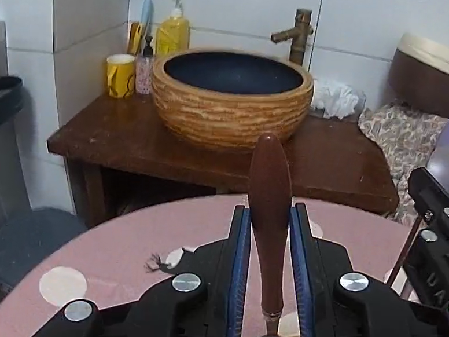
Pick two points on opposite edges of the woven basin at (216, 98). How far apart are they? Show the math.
True span ~ 33.5 cm
Edge pixels: (154, 97), (310, 102)
Apparent span = sqrt((310 - 154)**2 + (102 - 97)**2) = 156 px
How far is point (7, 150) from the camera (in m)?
0.74
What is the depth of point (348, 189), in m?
0.70
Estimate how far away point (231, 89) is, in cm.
95.6
